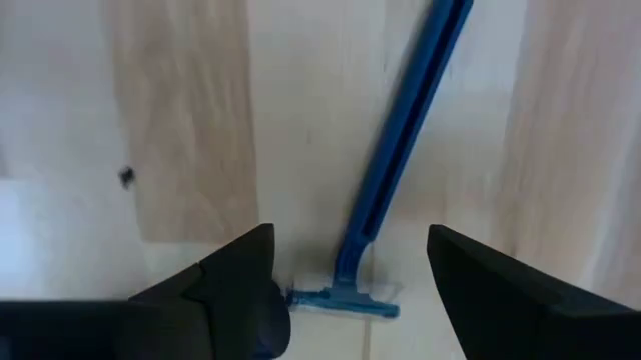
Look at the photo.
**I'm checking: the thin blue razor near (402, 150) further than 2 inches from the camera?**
Yes

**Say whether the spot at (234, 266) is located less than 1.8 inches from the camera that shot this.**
No

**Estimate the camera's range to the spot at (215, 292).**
2.5 inches

